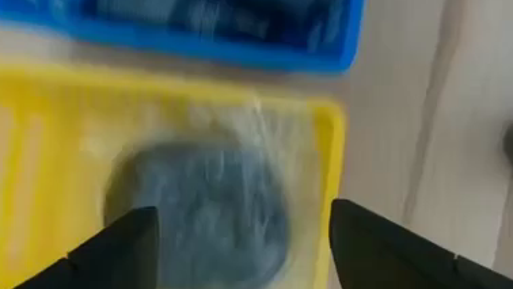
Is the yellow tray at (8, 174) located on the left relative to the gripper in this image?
Yes
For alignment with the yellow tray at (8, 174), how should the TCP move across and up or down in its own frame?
Left: 3.9 inches, down: 1.1 inches
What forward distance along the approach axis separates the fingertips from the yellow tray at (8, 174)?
Roughly 3.4 inches
